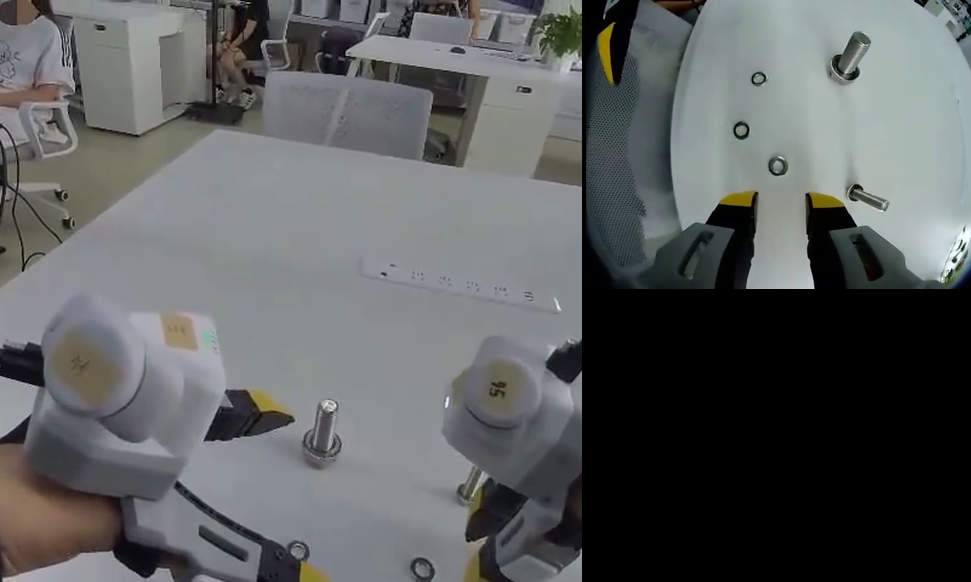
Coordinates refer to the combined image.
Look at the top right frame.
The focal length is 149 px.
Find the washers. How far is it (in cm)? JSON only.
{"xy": [778, 165], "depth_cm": 14.5}
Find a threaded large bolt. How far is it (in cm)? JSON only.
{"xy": [849, 56], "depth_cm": 11.8}
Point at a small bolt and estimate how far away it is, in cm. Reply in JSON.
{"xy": [867, 199], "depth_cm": 9.8}
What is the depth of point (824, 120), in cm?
15.1
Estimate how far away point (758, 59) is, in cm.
17.1
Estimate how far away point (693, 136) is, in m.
0.157
